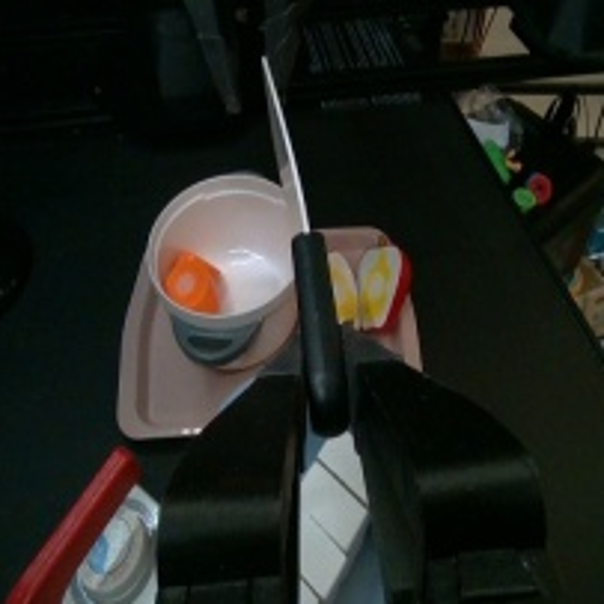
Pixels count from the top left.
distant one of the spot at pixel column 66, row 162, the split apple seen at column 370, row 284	The spot at pixel column 66, row 162
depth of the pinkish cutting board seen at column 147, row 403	13 inches
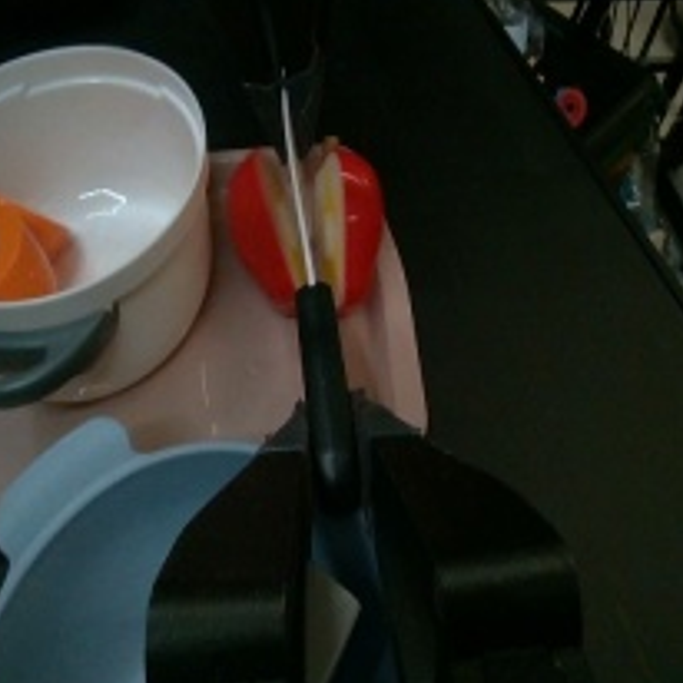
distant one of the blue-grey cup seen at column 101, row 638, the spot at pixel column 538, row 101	The spot at pixel column 538, row 101
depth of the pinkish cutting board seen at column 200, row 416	8 inches
